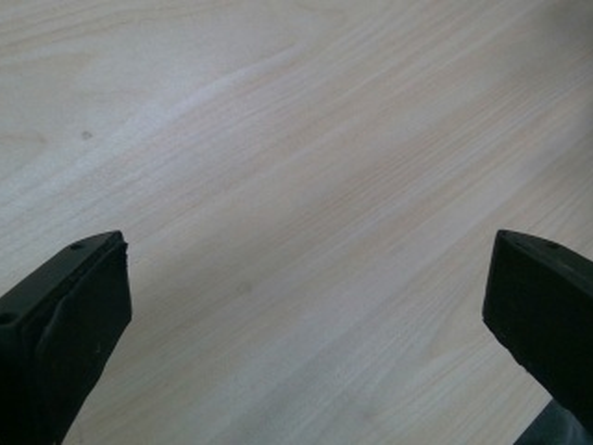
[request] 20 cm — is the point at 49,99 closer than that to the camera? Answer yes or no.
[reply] yes
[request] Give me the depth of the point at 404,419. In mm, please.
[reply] Looks like 192 mm.
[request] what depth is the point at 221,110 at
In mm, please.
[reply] Depth: 165 mm.
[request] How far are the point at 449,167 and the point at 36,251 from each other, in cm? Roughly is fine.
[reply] It's about 19 cm.
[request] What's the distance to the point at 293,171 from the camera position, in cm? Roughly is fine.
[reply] About 18 cm from the camera.
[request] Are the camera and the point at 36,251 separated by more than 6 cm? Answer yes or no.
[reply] yes
